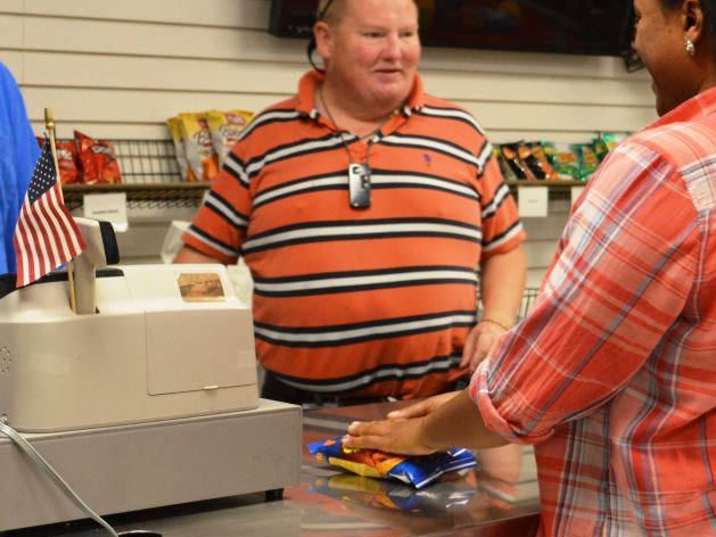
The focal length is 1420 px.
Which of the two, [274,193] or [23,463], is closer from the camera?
[23,463]

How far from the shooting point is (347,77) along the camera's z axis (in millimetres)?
3168

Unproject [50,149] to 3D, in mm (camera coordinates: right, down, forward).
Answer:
(-385, -150, 1819)

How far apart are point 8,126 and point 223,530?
1105 mm

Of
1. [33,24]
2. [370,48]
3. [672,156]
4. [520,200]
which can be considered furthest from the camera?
[520,200]

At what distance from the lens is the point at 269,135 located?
3.25m

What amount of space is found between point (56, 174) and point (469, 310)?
1.60 meters

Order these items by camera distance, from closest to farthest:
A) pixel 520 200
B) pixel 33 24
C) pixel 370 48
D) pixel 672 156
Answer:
pixel 672 156 → pixel 370 48 → pixel 33 24 → pixel 520 200

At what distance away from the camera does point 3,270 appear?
2645mm

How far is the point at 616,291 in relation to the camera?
1.65 m

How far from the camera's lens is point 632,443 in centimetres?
174

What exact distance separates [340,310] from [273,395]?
0.38m

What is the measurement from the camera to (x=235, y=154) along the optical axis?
329 centimetres

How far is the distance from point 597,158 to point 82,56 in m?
2.30

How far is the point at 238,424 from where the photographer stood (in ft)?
6.49

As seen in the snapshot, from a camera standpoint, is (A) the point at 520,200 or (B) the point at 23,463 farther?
(A) the point at 520,200

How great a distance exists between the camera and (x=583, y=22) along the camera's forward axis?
5923 millimetres

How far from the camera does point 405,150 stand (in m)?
3.22

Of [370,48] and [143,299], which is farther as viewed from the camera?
[370,48]

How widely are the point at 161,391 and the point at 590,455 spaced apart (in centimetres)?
57

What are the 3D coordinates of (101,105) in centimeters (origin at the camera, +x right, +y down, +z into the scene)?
(-86, -55, 487)

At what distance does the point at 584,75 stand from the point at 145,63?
2129mm

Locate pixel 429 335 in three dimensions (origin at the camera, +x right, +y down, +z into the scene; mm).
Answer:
(162, 150, 3186)
